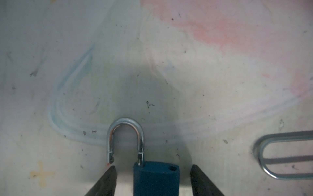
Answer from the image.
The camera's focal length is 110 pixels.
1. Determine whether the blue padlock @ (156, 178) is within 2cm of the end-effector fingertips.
yes
